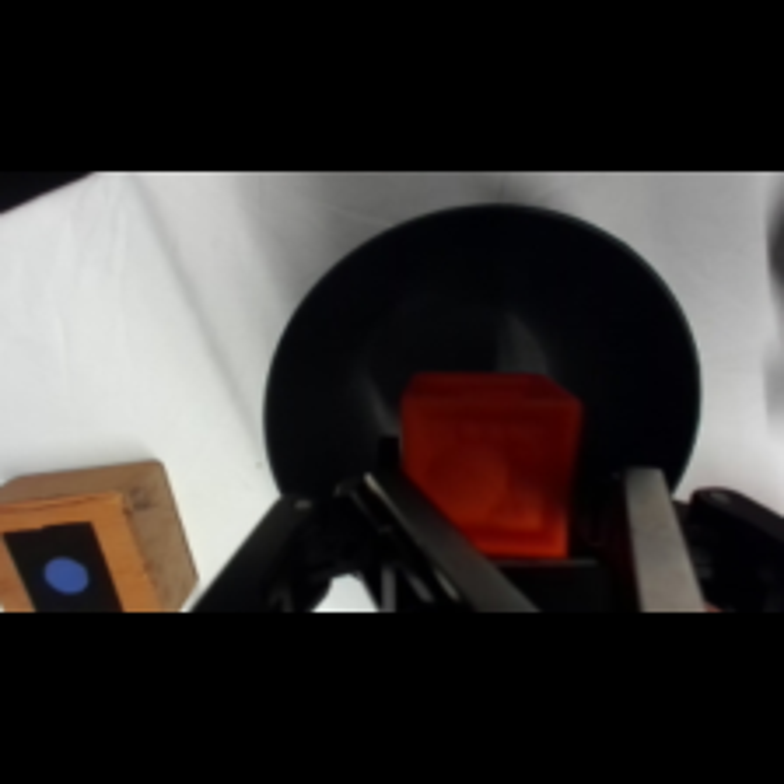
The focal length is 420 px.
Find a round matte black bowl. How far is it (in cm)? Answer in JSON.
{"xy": [477, 288], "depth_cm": 20.9}
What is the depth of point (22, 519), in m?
0.214
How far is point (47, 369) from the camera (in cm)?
22.9
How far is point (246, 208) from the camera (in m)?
0.205
